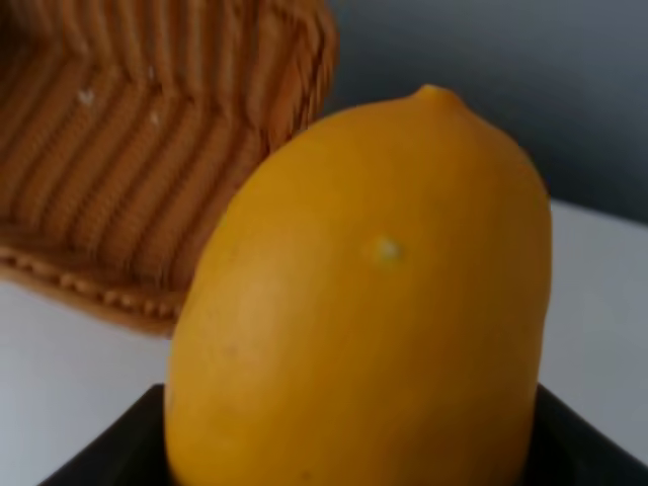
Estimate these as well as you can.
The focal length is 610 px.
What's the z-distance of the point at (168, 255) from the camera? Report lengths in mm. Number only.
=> 389
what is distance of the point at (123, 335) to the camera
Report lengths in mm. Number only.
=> 384
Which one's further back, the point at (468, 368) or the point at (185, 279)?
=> point at (185, 279)
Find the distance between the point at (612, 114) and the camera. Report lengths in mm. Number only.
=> 453
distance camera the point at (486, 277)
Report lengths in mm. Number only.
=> 78
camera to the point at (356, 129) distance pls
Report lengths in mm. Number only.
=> 85
